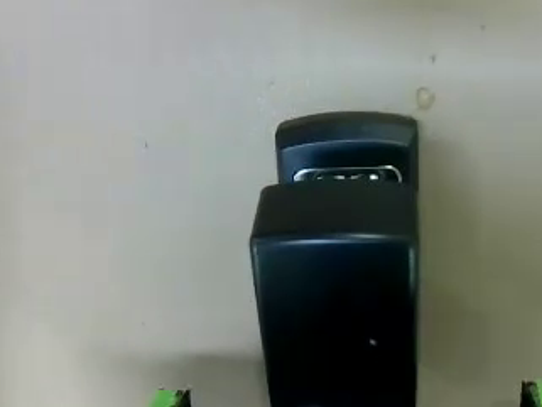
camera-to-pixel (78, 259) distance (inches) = 6
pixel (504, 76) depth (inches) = 5
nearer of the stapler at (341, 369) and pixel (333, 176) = stapler at (341, 369)
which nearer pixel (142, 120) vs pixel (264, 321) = pixel (264, 321)
